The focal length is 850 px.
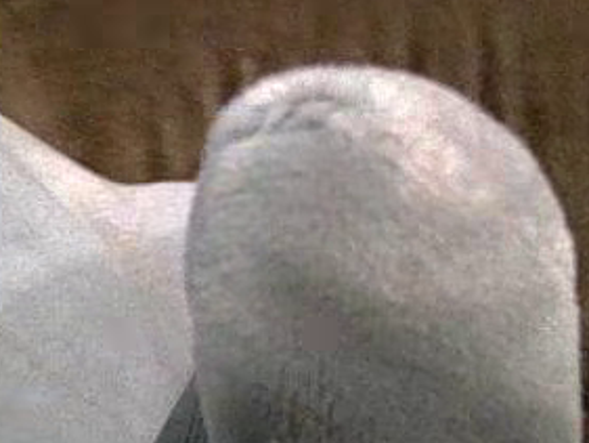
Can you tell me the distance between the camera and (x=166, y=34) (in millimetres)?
535

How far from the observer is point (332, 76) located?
63mm

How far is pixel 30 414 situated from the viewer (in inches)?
3.50

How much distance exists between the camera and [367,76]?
63mm

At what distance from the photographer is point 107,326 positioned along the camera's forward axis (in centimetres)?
9.8

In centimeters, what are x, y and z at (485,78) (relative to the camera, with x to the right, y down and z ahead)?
(12.7, -9.5, 57.0)

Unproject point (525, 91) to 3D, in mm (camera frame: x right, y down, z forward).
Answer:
(153, -87, 570)

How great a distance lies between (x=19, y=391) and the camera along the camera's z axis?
90 mm

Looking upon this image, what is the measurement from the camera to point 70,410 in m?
0.091

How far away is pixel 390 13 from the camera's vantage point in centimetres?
56.6

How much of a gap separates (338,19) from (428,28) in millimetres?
61

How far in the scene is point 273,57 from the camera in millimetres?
551

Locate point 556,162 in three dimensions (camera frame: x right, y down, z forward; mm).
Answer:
(175, -39, 573)
